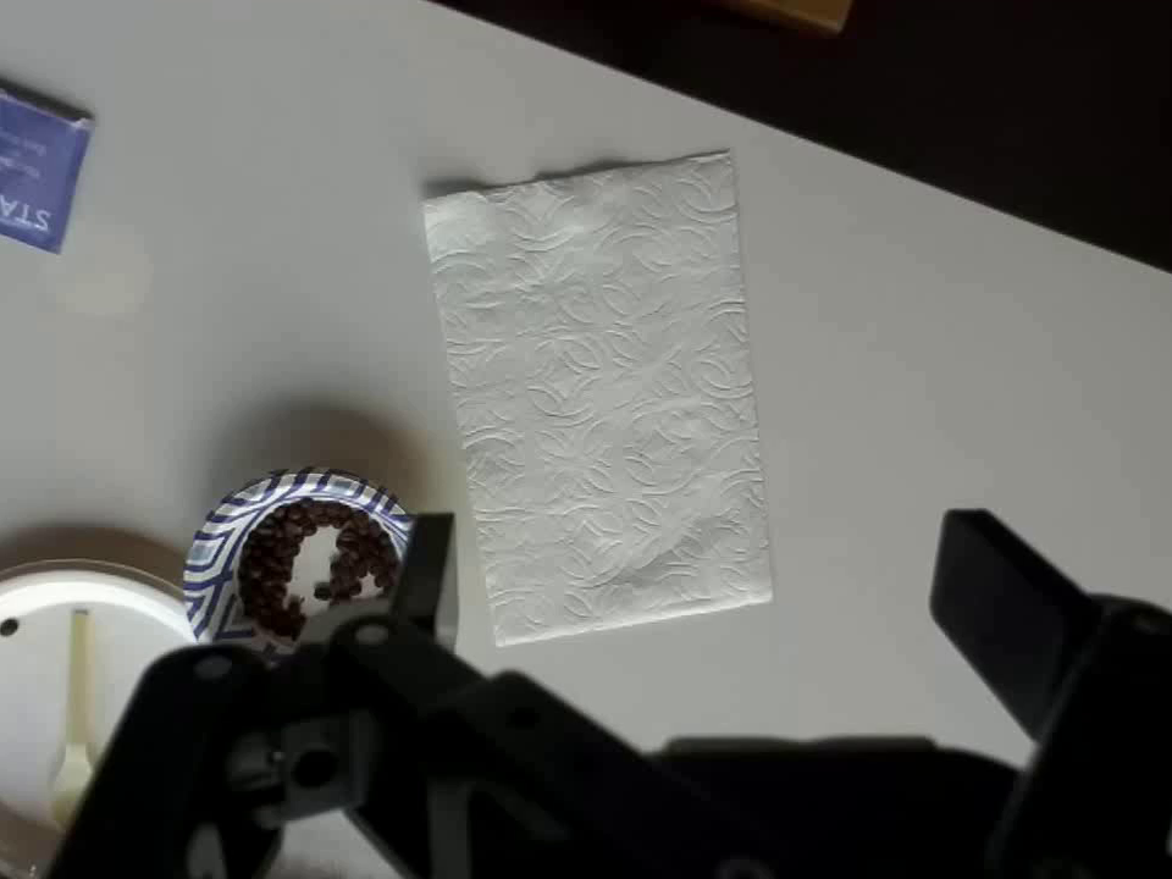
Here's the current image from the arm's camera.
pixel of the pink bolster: Not visible
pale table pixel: (232, 147)
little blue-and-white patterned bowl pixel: (219, 563)
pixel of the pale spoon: (79, 684)
